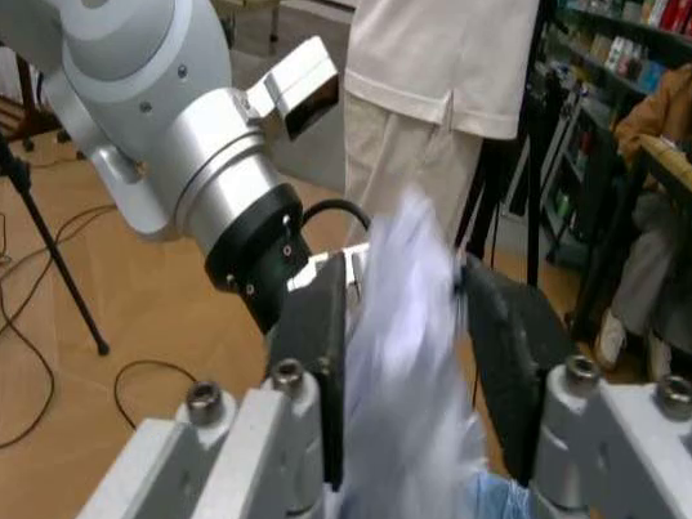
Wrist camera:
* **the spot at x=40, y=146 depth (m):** 2.42
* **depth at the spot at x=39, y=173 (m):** 2.21
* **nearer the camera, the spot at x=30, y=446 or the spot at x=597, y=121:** spot at x=30, y=446
